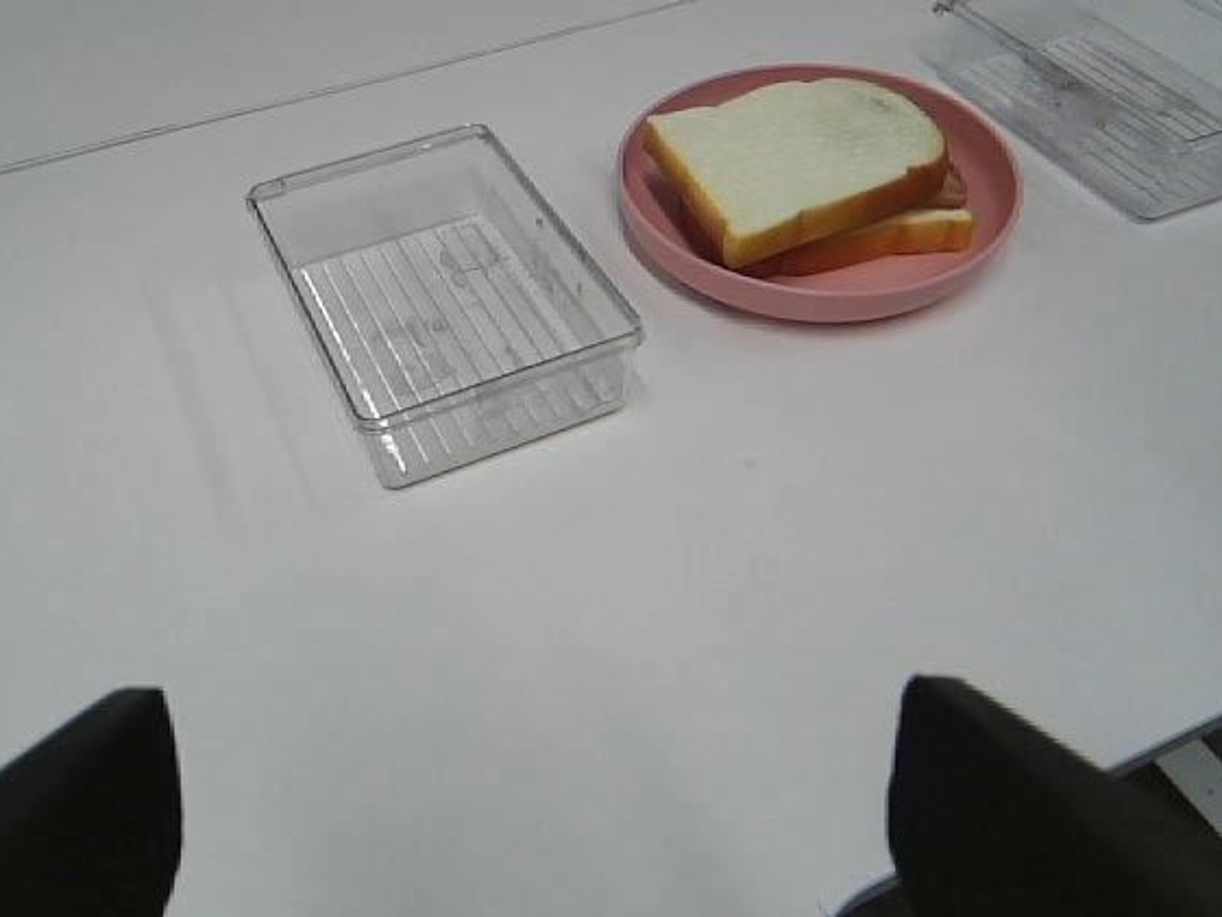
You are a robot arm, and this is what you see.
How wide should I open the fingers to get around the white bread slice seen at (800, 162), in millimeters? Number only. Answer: 134
